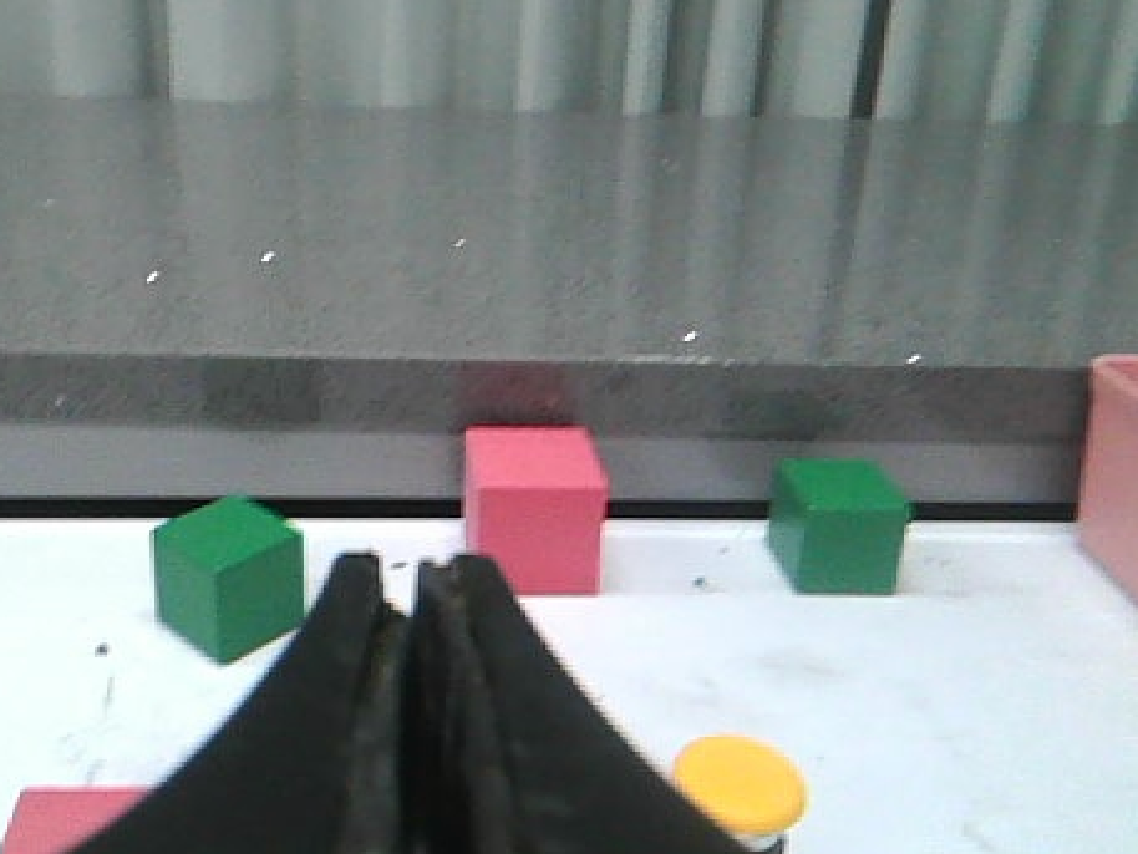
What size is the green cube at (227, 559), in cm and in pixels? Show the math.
Actual span ≈ 7.1 cm
Endpoints: (227, 499), (227, 661)
Apparent span = 661 - 499 = 162 px
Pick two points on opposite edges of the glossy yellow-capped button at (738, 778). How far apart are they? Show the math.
Actual span ≈ 3.6 cm
Endpoints: (695, 740), (790, 824)
Apparent span = sqrt((790 - 695)^2 + (824 - 740)^2) = 127 px
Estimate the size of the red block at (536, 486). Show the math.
Actual span ≈ 7.9 cm
Endpoints: (536, 429), (536, 593)
Apparent span = 593 - 429 = 164 px
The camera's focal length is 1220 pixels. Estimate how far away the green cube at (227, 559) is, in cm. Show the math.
Distance from the camera = focal length * actual span / apparent span = 1220 * 7.1 / 162 = 53.5 cm
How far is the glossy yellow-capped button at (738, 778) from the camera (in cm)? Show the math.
Distance from the camera = focal length * actual span / apparent span = 1220 * 3.6 / 127 = 34.6 cm
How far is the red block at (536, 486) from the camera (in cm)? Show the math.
Distance from the camera = focal length * actual span / apparent span = 1220 * 7.9 / 164 = 58.8 cm
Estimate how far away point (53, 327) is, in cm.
62.3
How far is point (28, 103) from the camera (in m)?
1.140
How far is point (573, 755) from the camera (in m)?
0.083
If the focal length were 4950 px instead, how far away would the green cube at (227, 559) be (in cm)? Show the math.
Distance from the camera = focal length * actual span / apparent span = 4950 * 7.1 / 162 = 216.9 cm
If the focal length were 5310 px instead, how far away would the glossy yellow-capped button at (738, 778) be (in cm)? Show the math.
Distance from the camera = focal length * actual span / apparent span = 5310 * 3.6 / 127 = 150.5 cm
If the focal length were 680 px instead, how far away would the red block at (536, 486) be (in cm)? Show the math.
Distance from the camera = focal length * actual span / apparent span = 680 * 7.9 / 164 = 32.8 cm
